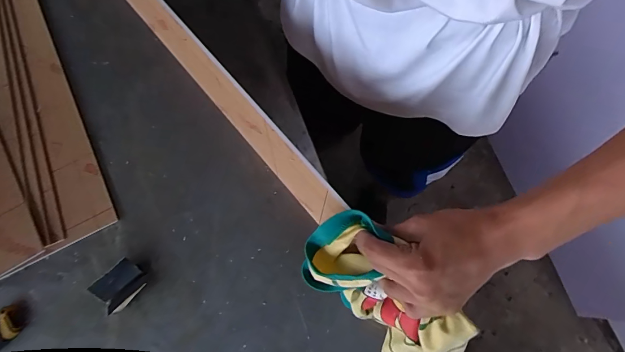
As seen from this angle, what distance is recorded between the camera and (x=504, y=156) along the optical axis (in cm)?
122.1

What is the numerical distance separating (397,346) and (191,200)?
0.36 m

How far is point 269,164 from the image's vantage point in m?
0.56

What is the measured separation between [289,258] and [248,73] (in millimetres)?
294

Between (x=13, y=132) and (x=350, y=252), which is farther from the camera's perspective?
(x=13, y=132)

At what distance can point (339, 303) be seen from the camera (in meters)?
0.52

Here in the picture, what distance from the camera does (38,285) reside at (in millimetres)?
550

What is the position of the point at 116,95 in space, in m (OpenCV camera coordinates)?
(-0.332, -0.136, 0.621)

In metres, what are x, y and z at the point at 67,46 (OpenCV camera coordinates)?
(-0.425, -0.224, 0.636)

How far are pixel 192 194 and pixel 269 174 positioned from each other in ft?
0.41

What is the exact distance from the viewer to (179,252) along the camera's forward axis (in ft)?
1.81

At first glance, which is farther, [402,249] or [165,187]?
[165,187]

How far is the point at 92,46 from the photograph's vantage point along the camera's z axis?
0.62 meters

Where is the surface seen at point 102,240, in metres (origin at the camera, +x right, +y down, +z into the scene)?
(-0.320, 0.098, 0.557)

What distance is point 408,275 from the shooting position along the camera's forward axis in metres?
0.28

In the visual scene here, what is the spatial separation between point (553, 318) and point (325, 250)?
1.24 meters

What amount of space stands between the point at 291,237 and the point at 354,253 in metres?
0.20

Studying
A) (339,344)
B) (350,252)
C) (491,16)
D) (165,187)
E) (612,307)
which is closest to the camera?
(491,16)

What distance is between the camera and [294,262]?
53.8 centimetres

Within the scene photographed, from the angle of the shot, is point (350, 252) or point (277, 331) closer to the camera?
point (350, 252)

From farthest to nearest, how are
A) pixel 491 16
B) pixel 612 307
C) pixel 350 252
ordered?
pixel 612 307, pixel 350 252, pixel 491 16

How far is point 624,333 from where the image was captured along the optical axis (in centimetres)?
109.8

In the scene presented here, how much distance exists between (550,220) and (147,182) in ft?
1.75
